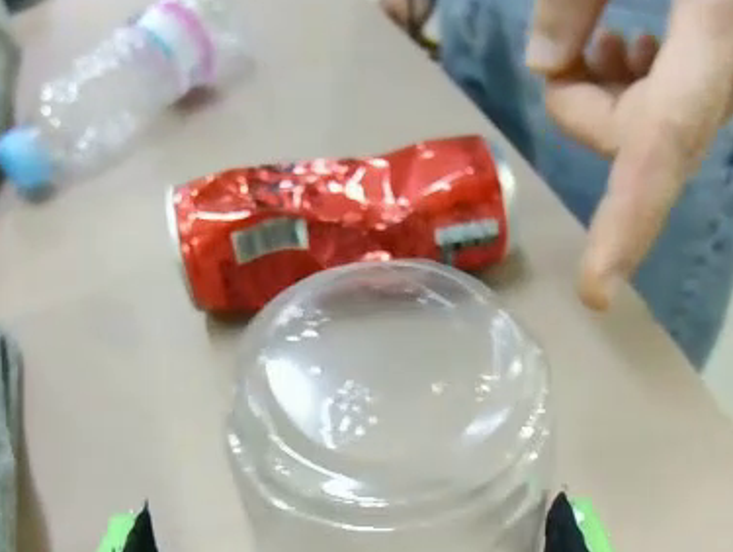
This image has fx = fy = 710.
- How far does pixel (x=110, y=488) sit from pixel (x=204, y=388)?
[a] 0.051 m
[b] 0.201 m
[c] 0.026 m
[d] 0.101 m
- a
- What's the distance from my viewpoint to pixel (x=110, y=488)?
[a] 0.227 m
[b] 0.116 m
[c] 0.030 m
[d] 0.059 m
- a
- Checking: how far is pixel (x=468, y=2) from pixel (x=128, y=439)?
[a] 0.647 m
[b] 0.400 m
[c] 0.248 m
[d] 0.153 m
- b
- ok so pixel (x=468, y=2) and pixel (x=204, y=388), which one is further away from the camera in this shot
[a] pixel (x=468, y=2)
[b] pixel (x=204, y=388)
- a
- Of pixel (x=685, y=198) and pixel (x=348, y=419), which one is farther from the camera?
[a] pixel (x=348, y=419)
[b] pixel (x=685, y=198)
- b
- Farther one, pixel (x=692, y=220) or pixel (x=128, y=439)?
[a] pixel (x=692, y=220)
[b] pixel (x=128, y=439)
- a
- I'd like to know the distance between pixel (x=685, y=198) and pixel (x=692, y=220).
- 0.020 m
